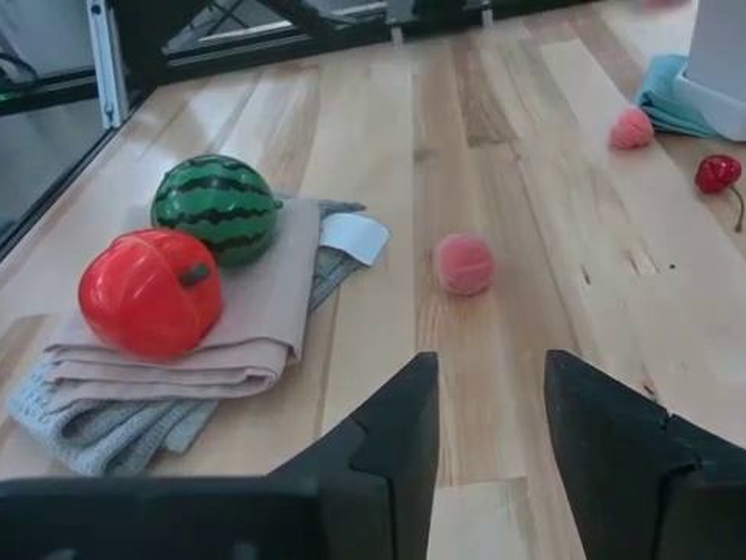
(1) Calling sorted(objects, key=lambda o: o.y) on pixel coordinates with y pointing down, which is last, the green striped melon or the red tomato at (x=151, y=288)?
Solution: The red tomato.
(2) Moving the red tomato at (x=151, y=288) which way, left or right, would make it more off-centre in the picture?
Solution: Left.
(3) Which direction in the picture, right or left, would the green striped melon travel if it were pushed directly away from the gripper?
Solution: Left.
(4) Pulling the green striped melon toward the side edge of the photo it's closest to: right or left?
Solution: Left.
